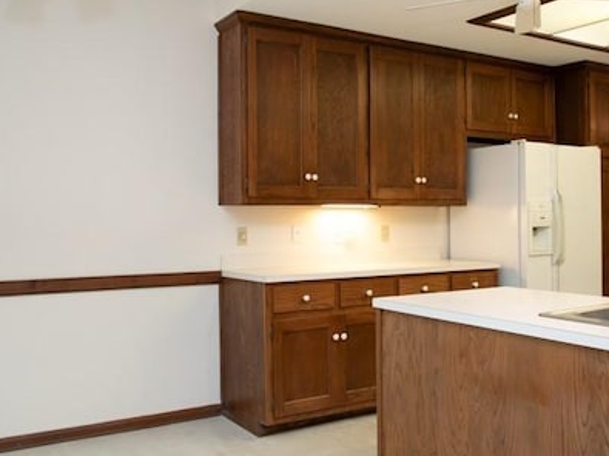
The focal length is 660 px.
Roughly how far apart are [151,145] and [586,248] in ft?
9.91

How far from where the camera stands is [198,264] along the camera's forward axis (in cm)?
386

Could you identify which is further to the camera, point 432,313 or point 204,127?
point 204,127

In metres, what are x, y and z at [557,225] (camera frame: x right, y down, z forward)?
(1.69, -0.02, 4.35)

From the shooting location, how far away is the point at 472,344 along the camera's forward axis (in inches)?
83.4

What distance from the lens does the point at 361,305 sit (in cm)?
375

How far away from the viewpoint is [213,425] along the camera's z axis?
372cm

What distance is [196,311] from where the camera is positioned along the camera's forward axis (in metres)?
3.87

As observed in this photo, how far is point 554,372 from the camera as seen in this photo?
1.85m

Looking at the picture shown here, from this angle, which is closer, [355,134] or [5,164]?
[5,164]

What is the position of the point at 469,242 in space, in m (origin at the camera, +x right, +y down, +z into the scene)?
(1.16, 0.10, 4.61)

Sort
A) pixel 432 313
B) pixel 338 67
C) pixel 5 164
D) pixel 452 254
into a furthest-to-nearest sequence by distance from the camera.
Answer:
1. pixel 452 254
2. pixel 338 67
3. pixel 5 164
4. pixel 432 313

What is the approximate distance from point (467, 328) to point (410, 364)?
1.05 feet

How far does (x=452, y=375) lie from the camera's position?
7.19 ft

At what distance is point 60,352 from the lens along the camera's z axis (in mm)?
3492

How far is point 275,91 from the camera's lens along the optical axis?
12.2ft

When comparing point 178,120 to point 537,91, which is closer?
point 178,120

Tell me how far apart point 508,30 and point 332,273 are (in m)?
1.85

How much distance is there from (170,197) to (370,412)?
1.69m

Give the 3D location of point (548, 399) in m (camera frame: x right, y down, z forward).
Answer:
(0.69, 0.49, 1.86)

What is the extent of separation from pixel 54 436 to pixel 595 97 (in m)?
4.26

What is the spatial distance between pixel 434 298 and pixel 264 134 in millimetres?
1623

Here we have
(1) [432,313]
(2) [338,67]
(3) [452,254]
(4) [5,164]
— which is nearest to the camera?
(1) [432,313]
